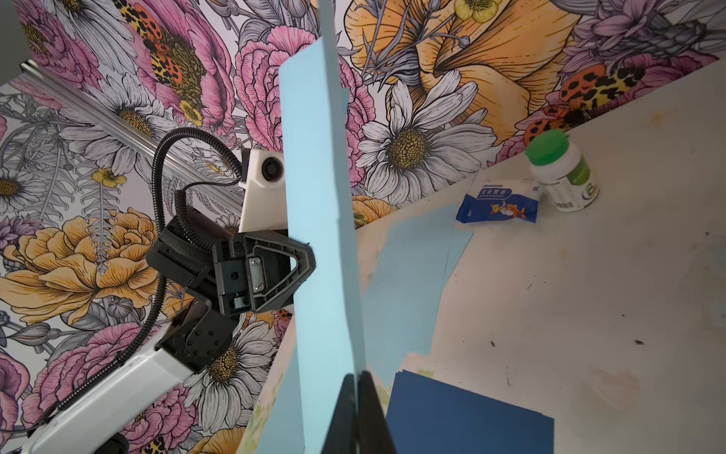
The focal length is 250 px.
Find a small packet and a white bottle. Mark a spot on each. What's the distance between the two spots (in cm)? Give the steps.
Small packet: pixel (505, 199), depth: about 39.9 cm
White bottle: pixel (558, 164), depth: about 30.0 cm
Offset in the image plane: about 2.5 cm
Depth offset = 39.9 - 30.0 = 9.9 cm
Distance = sqrt(offset in the image plane^2 + depth offset^2) = sqrt(2.5^2 + 9.9^2) = 10.2 cm
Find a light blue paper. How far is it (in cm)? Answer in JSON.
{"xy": [424, 244], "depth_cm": 54.8}
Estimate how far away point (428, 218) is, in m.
0.587
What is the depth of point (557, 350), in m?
0.286
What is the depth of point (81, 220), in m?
0.671
